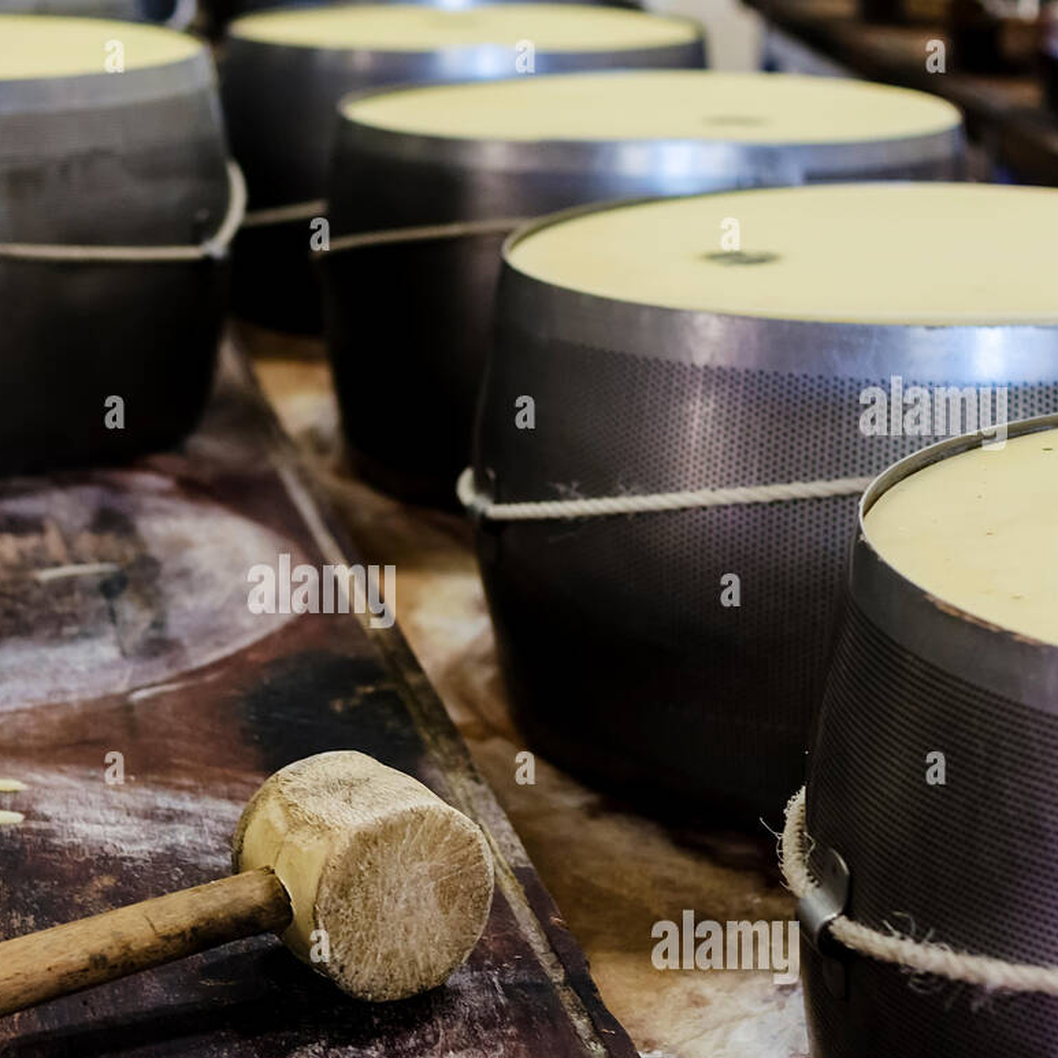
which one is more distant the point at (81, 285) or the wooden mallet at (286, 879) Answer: point at (81, 285)
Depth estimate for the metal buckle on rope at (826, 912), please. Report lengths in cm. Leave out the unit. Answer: 114.7
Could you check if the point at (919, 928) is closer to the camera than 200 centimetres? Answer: yes
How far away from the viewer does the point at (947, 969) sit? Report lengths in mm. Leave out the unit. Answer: 1085
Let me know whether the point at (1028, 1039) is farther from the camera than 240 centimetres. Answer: no
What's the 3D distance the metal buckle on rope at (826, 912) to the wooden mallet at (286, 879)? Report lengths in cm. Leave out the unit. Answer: 21.7
